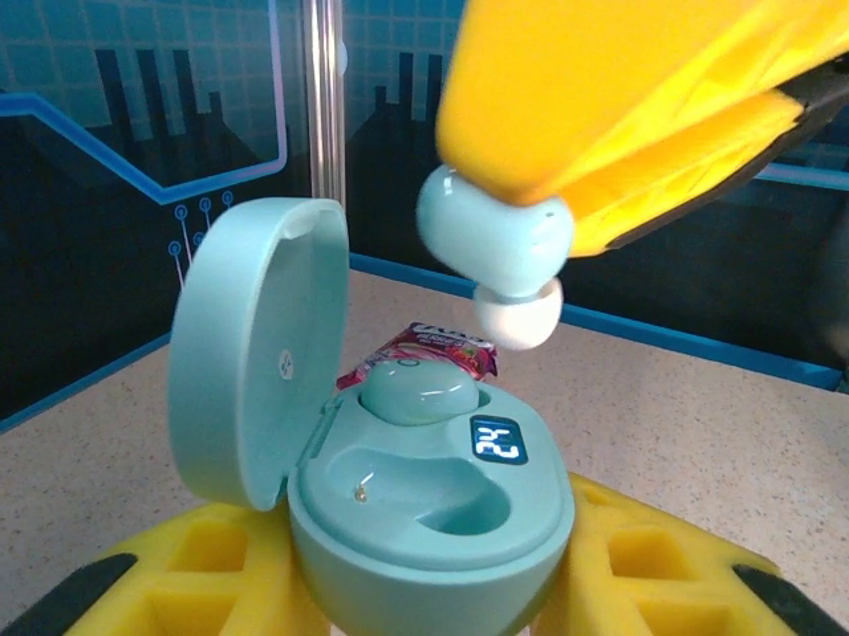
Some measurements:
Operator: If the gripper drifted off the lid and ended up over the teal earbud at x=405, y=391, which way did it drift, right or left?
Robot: right
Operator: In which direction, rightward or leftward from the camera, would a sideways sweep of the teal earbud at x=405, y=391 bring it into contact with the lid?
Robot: leftward
